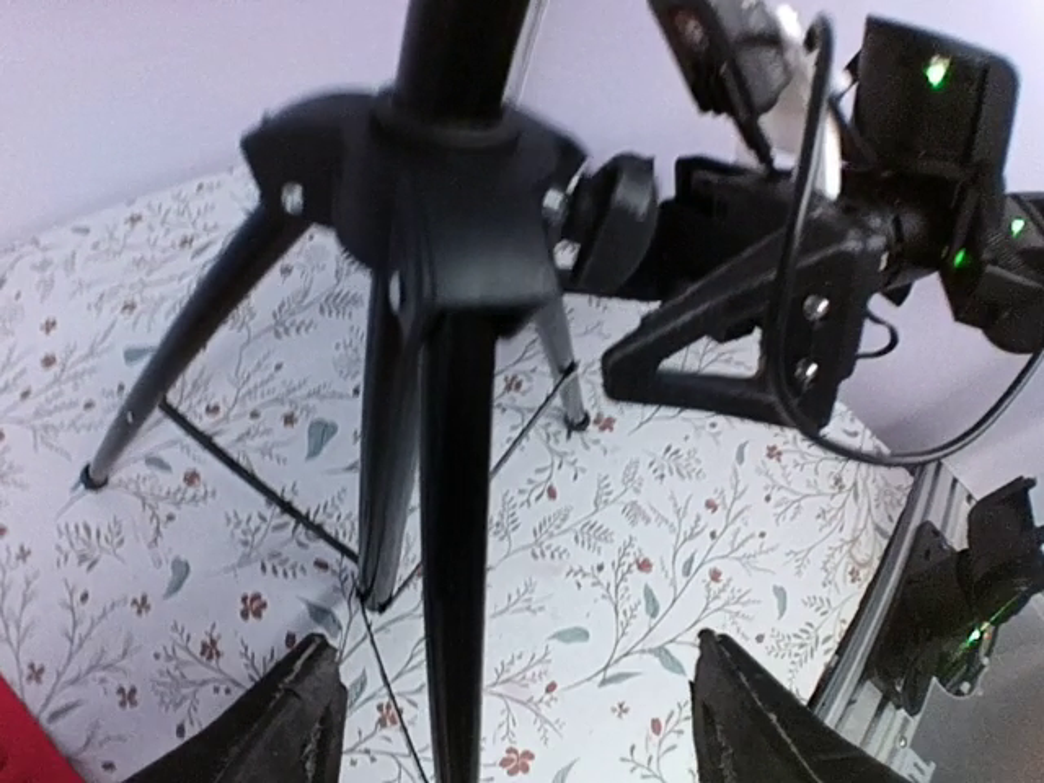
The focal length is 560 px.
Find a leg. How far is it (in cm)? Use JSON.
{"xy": [459, 359], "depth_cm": 8.2}
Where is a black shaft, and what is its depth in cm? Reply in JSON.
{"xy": [459, 41], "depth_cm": 7.3}
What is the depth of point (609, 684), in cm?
29.4
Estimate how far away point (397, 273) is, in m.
0.085
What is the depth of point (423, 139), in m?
0.081
